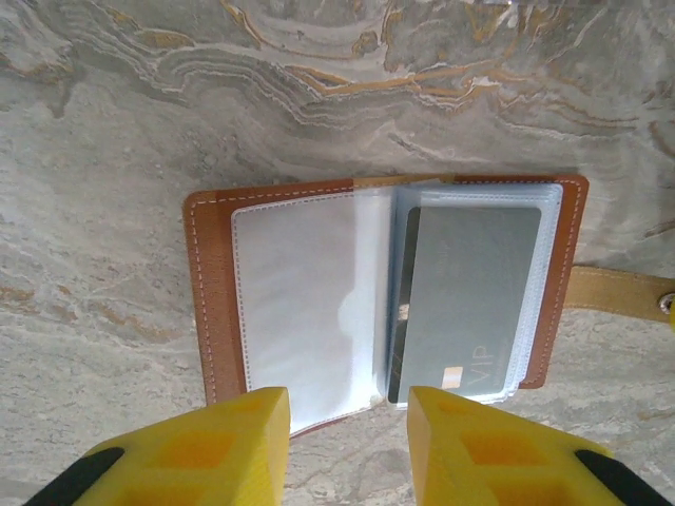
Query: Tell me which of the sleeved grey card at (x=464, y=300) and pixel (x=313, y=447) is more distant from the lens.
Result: pixel (x=313, y=447)
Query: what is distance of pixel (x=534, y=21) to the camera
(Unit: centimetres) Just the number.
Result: 14.7
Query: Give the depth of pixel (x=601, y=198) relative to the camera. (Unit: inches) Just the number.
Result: 7.0
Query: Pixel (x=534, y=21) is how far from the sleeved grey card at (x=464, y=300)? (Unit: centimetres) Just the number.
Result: 10.6
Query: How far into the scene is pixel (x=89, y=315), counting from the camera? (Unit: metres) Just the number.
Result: 0.158
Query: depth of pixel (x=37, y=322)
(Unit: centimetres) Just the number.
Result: 15.5
